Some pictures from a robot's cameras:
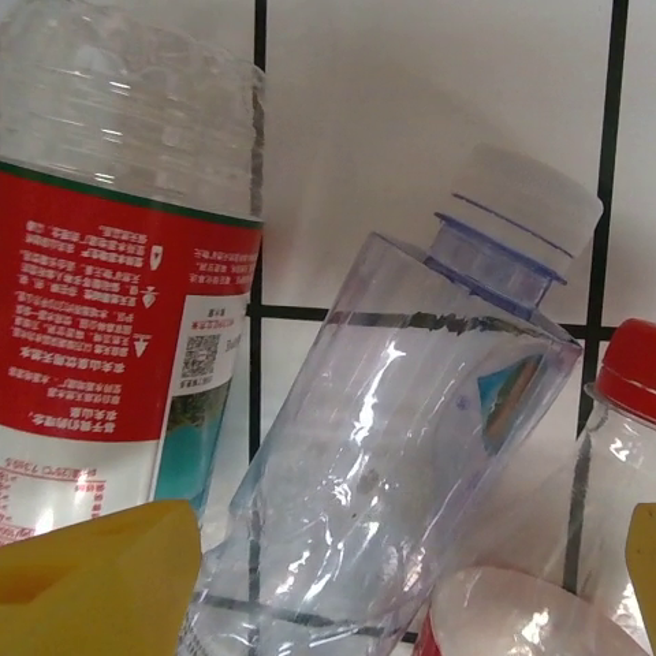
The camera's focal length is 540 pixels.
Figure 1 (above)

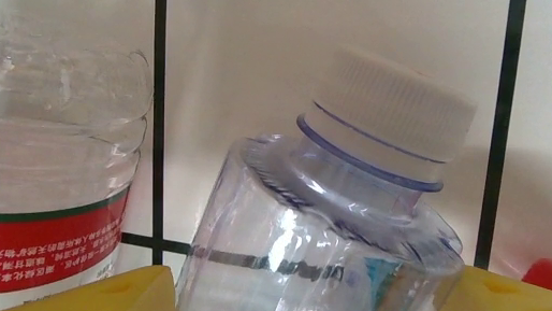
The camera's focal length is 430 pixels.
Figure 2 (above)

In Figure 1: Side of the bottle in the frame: right.
